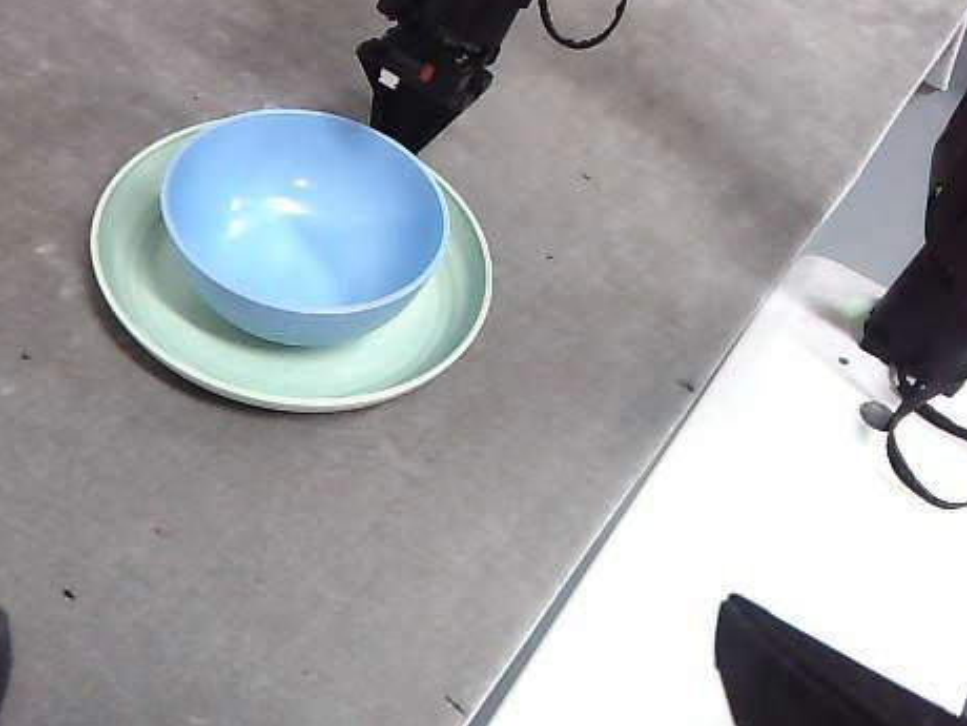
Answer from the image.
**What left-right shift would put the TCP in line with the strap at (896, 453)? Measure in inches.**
right: 10.5

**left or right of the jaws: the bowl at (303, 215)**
left

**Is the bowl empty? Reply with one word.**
Yes

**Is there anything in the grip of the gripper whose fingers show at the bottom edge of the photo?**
No, that gripper isn't holding anything.

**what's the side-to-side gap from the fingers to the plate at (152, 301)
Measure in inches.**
left: 4.1

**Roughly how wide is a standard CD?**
About 12 cm

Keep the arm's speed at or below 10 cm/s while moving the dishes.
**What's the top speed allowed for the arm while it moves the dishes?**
10 cm/s

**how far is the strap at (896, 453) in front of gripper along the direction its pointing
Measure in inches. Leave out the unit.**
13.3

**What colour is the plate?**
Pale green

